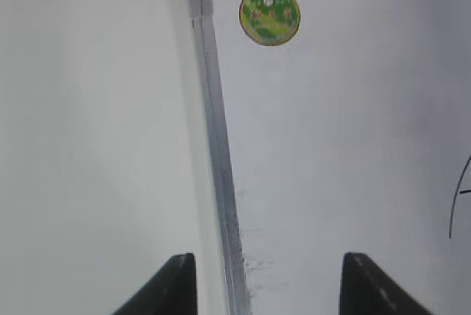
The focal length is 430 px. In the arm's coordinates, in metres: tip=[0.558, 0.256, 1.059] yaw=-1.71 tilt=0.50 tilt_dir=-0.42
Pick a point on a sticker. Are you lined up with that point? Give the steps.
Sticker: at (270, 13)
Spot straight below the gripper: (219, 243)
Offset right in the picture ≈ 0.038 m
Offset up in the picture ≈ 0.201 m
Picture right, in the arm's axes = (cos(yaw), sin(yaw)) = (cos(-1.71), sin(-1.71)) = (-0.139, -0.990)
Picture up, in the arm's axes = (-sin(yaw), cos(yaw)) = (0.990, -0.139)
Move = offset right × picture right + offset up × picture up = 0.038 × (-0.139, -0.990) + 0.201 × (0.990, -0.139) = (0.194, -0.066) m
Target = tip + move = (0.558, 0.256) + (0.194, -0.066) = (0.752, 0.190) m
Distance to move = √(0.194² + (-0.066)²) = 0.205 m
Lined up (within 0.02 m)? 0.205 ≥ 0.02, so no
